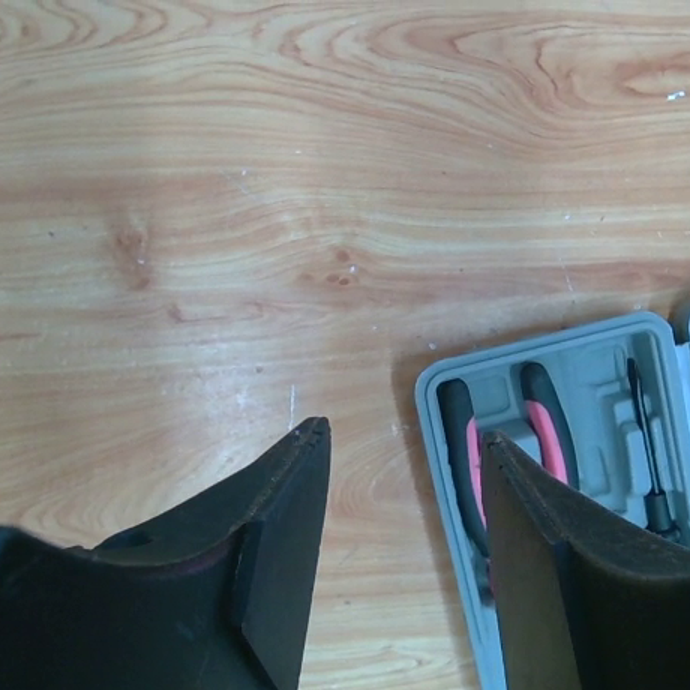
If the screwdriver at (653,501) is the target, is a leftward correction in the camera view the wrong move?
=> yes
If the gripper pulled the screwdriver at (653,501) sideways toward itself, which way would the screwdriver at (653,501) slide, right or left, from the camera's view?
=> left
